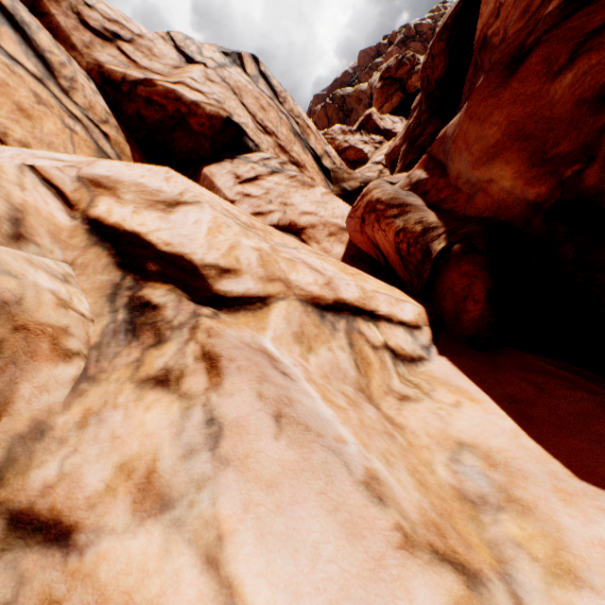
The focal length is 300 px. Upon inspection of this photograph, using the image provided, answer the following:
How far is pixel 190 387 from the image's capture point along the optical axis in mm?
3141

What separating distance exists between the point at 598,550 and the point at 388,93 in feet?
261

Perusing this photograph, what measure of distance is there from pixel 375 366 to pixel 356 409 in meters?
1.19

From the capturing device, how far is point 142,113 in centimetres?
1283

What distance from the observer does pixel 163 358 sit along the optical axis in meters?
3.53

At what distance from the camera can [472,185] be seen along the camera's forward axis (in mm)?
6688

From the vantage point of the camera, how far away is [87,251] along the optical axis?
5090 mm

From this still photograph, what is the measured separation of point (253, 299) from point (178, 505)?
3.07 m

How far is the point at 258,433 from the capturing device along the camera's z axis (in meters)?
2.63

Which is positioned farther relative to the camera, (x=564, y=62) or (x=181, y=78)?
(x=181, y=78)

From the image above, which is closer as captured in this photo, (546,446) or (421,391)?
(546,446)

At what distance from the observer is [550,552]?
212cm

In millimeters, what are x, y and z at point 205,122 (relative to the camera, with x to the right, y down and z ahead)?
(-4309, -8009, 13453)

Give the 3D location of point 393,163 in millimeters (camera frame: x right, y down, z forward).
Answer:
(5899, -9017, 19562)

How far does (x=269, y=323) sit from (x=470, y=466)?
3.01m

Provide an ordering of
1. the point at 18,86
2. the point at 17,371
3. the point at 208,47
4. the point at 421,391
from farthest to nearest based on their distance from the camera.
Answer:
the point at 208,47, the point at 18,86, the point at 421,391, the point at 17,371

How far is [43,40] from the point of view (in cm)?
981

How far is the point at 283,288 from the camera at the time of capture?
16.8ft

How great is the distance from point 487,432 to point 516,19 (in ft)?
24.8

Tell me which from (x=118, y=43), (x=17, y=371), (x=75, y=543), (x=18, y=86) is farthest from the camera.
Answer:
(x=118, y=43)

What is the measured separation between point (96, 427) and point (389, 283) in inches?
324

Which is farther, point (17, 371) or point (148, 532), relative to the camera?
point (17, 371)

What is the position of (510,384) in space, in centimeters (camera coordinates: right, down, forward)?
(280, 110, 407)
